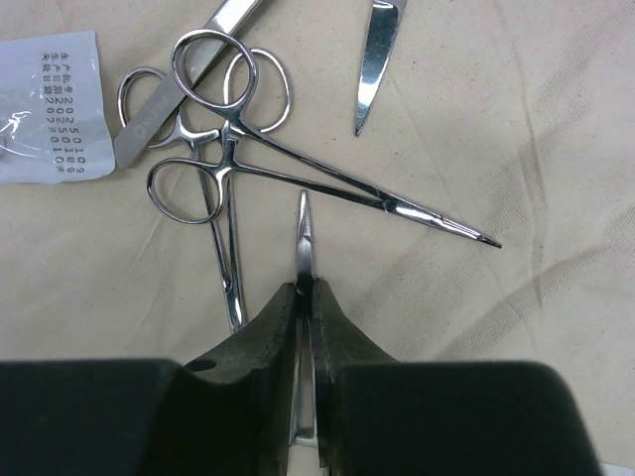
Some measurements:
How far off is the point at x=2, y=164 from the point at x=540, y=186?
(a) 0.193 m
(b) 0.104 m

(a) 0.193 m

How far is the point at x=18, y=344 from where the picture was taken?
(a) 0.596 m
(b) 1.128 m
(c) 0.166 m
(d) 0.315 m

(c) 0.166 m

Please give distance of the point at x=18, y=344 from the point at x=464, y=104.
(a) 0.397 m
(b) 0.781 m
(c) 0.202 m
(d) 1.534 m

(c) 0.202 m

